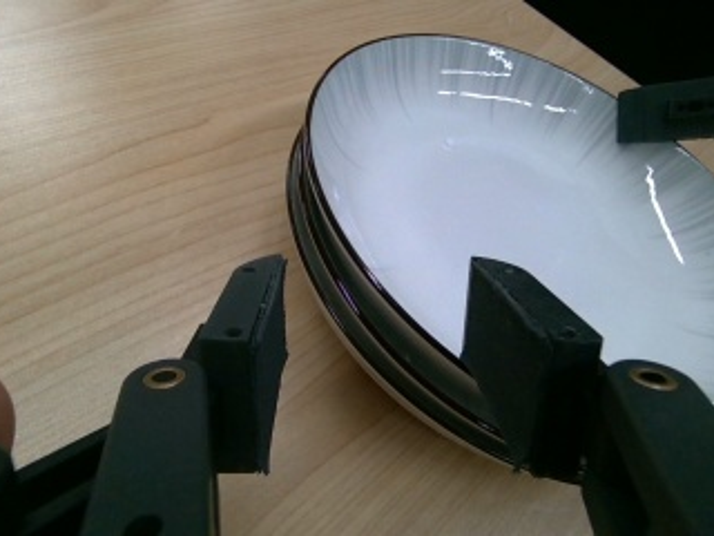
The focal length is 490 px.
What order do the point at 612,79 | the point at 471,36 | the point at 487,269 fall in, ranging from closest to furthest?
1. the point at 487,269
2. the point at 471,36
3. the point at 612,79

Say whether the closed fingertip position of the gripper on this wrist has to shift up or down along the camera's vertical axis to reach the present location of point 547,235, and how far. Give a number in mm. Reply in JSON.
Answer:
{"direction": "up", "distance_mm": 21}

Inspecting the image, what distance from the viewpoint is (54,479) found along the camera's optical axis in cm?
5.8

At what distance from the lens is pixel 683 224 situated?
210mm

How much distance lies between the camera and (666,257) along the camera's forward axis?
8.11 inches

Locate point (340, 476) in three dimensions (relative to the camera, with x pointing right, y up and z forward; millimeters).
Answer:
(-5, -60, 140)

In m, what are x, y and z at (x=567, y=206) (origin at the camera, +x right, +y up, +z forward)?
(0.091, 0.027, 0.214)

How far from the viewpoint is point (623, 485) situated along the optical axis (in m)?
0.063

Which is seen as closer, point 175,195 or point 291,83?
point 175,195

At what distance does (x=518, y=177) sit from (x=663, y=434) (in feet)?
0.561

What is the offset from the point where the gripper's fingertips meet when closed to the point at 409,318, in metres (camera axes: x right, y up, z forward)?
(0.007, -0.003, -0.011)

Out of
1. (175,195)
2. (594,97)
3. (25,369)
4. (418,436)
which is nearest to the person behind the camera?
(25,369)

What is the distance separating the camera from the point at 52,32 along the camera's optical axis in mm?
208

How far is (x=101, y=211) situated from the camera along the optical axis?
0.164 m

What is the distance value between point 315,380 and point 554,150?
15.7cm

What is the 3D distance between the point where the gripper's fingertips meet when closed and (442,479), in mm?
70

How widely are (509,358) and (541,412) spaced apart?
0.43 inches

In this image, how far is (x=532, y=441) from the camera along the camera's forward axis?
0.072 meters

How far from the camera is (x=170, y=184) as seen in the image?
0.180 metres

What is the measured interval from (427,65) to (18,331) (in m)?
0.180

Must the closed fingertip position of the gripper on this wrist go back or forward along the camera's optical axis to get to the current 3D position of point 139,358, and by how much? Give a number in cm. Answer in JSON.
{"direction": "forward", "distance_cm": 2.6}

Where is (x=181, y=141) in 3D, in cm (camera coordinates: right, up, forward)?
(-7.2, 5.2, 19.5)

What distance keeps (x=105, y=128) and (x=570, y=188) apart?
0.199 m

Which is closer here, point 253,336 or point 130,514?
point 130,514

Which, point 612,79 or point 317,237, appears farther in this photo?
point 612,79

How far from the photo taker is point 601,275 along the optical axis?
200mm

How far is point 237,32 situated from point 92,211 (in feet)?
0.465
